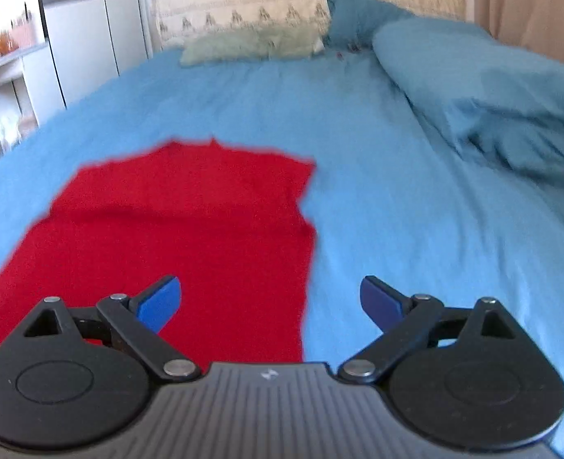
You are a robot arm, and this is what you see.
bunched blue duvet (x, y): column 490, row 90
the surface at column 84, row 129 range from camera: 0.696 m
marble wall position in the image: no marble wall visible
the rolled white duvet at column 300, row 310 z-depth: not in view
